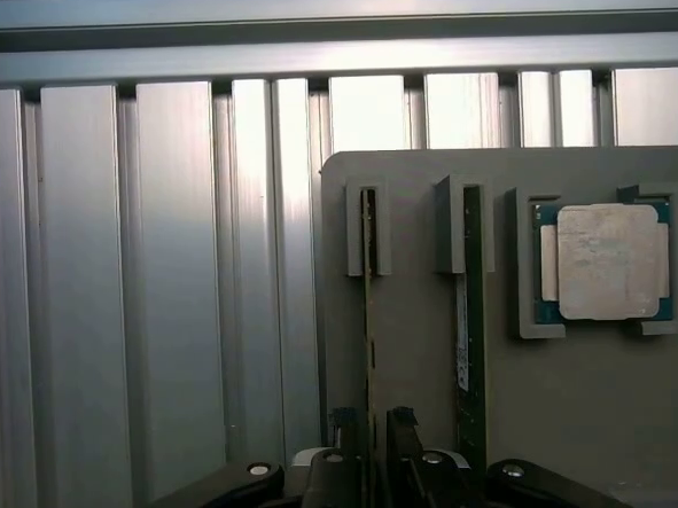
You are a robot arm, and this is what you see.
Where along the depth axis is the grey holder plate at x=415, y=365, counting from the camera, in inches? 7in
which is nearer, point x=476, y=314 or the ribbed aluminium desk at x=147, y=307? point x=476, y=314
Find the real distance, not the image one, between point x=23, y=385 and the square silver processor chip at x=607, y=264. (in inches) 9in
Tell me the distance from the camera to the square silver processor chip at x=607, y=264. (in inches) 7in
